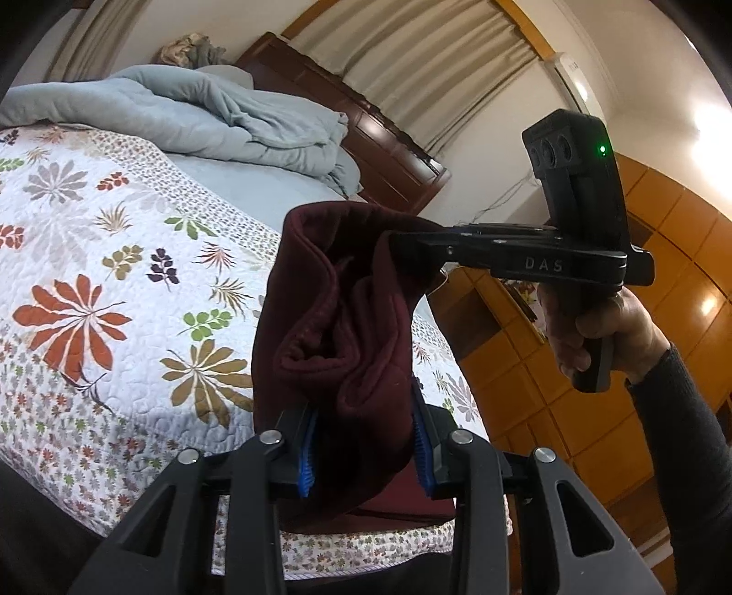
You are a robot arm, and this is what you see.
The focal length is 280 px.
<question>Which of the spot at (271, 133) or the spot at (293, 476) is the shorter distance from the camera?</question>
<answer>spot at (293, 476)</answer>
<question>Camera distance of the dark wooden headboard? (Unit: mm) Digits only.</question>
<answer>1663</answer>
